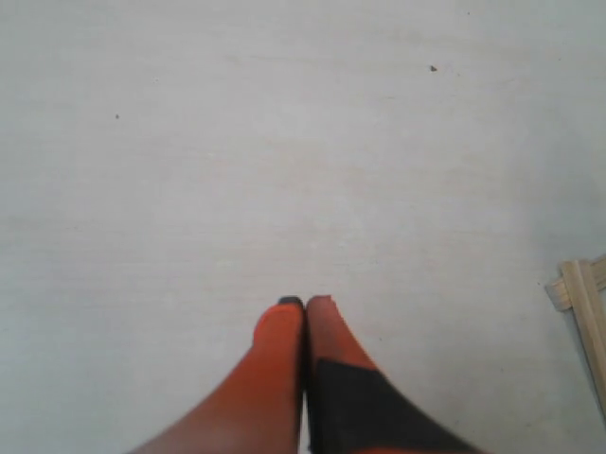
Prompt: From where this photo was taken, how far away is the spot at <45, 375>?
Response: around 8.4 inches

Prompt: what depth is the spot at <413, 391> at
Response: around 10.4 inches

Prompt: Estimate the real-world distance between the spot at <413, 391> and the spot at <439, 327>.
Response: around 1.6 inches

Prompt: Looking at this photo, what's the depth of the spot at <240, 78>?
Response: around 11.9 inches

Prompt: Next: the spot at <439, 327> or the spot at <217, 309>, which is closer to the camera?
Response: the spot at <217, 309>

